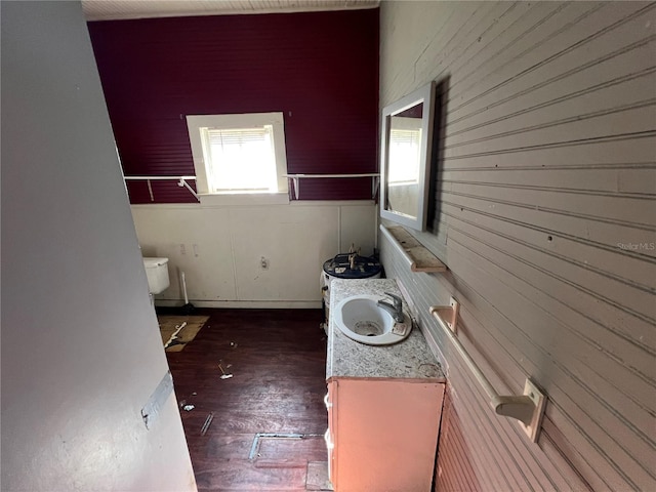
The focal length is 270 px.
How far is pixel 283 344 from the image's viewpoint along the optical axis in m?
2.62

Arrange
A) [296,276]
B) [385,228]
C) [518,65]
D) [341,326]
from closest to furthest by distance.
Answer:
[518,65]
[341,326]
[385,228]
[296,276]

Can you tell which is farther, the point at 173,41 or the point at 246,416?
the point at 173,41

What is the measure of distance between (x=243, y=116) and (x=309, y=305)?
2.18 m

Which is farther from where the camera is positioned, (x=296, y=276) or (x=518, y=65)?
(x=296, y=276)

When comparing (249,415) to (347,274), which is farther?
(347,274)

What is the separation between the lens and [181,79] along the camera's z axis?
2.59 m

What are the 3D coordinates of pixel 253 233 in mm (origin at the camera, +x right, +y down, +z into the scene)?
(-839, -145, 3025)

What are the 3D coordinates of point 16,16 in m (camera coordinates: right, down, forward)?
(-0.59, -0.44, 0.51)

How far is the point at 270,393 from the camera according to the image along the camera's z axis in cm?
207

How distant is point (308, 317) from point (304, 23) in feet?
9.54

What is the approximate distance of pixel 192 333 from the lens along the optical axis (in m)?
2.84

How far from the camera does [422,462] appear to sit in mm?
1292

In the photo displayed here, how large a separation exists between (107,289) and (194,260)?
2.67 metres

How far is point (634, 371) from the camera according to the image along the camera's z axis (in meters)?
0.40

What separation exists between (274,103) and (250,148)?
0.51m

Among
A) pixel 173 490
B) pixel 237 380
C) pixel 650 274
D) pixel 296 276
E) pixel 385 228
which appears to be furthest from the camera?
pixel 296 276

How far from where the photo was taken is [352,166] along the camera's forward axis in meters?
2.79

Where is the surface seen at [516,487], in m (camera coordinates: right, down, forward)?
(0.48, 0.62, 0.69)

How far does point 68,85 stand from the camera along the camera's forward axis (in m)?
0.61

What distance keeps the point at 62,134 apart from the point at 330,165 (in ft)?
7.70

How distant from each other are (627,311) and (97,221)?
3.54ft

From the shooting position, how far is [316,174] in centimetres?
277
